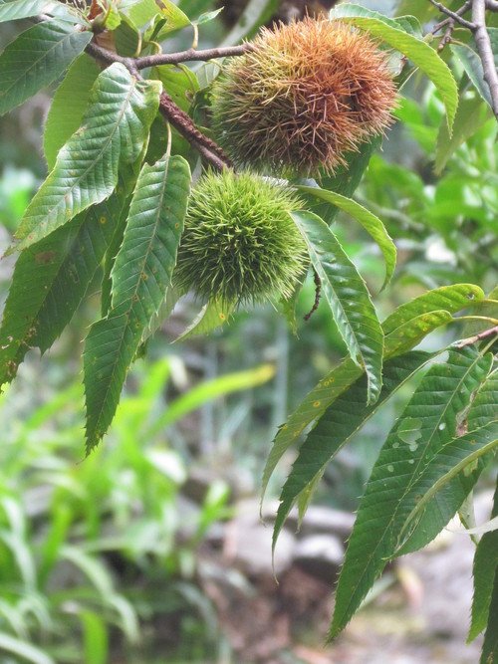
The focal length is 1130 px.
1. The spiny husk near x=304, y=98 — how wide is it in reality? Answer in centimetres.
8.5 centimetres
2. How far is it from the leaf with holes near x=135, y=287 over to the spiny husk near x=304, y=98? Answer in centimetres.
12.0 centimetres
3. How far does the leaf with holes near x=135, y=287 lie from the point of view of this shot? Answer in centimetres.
47.1 centimetres
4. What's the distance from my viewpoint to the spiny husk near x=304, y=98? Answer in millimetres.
510 millimetres
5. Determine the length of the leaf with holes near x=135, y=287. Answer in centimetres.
12.8 centimetres
